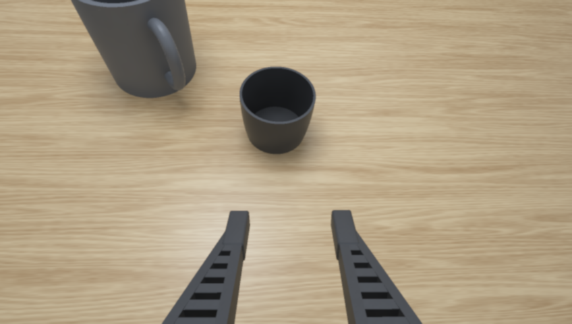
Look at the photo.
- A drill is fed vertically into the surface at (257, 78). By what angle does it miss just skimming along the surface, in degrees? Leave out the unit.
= 1
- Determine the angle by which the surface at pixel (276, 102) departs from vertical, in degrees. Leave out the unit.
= 8
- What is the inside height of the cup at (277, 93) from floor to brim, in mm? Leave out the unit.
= 44
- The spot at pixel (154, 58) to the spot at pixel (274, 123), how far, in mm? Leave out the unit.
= 118
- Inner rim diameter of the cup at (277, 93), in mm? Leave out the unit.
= 56
